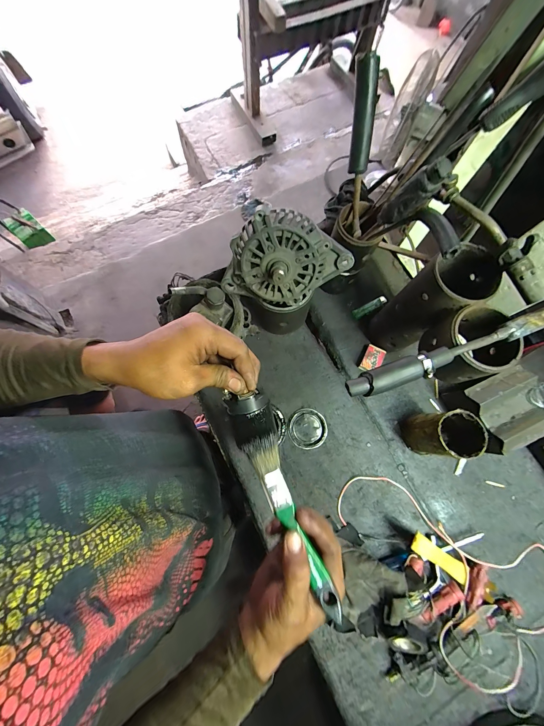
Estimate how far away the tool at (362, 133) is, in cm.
39.1
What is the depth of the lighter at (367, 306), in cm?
58.3
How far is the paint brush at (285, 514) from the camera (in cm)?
27.1
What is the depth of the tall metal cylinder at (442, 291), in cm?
45.4
